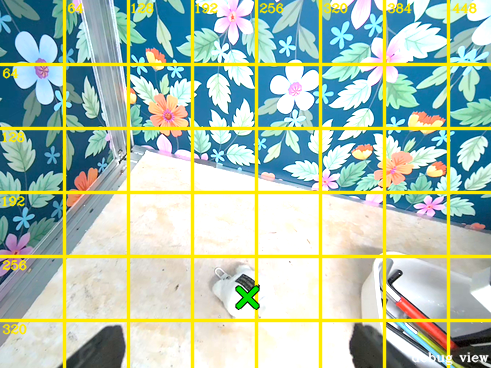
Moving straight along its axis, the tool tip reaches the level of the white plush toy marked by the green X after 6.2 inches.
